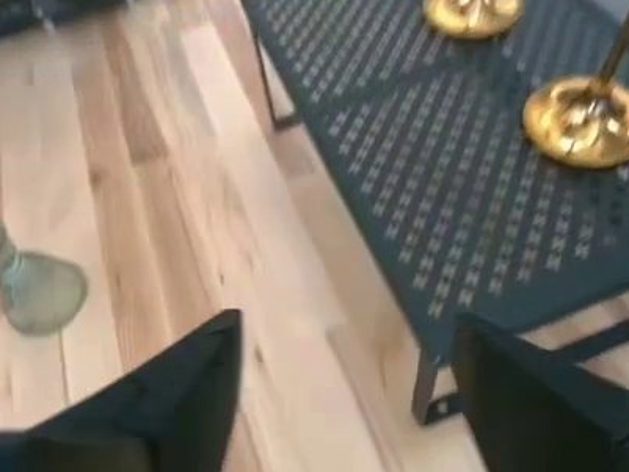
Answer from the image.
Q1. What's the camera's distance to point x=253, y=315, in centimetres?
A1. About 40.0 centimetres from the camera.

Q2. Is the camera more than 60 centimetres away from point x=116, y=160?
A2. No.

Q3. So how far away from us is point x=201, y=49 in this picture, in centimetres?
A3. 58.1 centimetres from the camera.

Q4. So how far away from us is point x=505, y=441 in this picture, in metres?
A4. I'd say 0.081 metres.

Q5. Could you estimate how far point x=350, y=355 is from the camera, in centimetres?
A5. 37.7 centimetres.

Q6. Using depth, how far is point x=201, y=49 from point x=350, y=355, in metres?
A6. It's about 0.393 metres.

